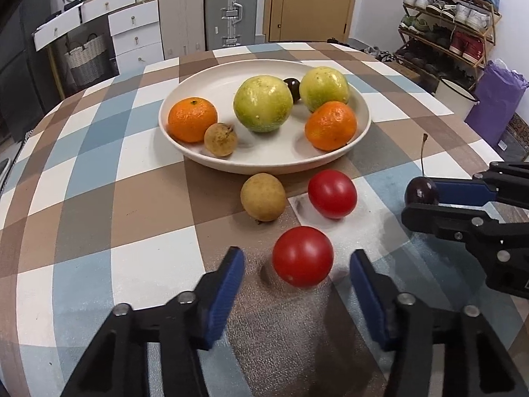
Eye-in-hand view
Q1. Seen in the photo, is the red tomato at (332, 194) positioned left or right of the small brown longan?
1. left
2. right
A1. 2

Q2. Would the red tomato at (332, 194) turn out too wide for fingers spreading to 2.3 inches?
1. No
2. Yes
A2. 1

